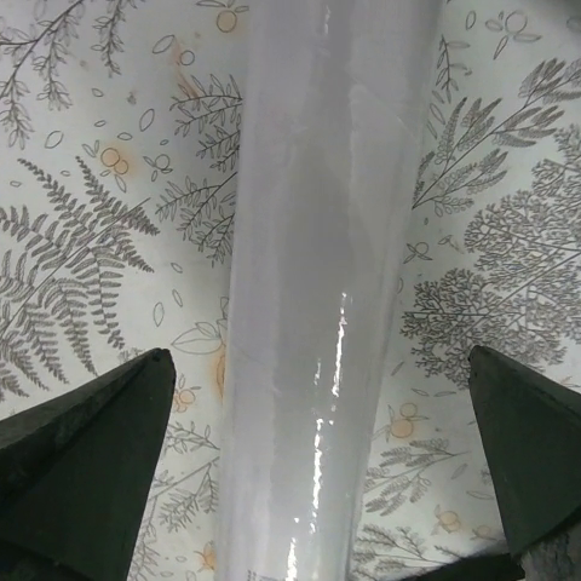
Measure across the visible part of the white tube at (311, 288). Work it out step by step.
Real size ≈ 6.3 cm
Opposite edges: (231, 282), (393, 295)
Size in the image = √((393 − 231)² + (295 − 282)²) = 163 px
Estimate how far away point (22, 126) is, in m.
0.235
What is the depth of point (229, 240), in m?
0.242
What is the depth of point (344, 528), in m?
0.229
